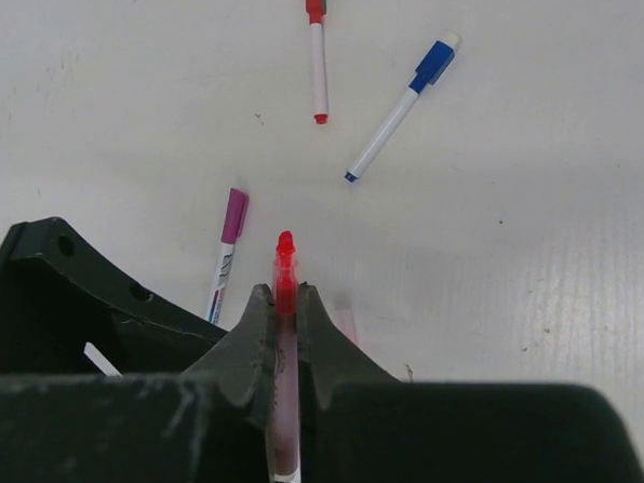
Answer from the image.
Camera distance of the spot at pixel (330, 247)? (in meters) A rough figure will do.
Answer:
Close to 0.33 meters.
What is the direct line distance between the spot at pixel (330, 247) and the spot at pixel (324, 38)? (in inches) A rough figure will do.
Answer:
They're about 6 inches apart.
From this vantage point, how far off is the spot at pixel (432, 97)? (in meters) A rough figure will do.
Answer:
About 0.31 meters from the camera.
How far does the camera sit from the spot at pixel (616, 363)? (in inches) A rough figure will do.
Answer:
10 inches or so.
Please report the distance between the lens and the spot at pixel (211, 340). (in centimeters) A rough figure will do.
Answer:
Its depth is about 18 centimeters.
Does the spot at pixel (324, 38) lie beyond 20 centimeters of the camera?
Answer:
yes
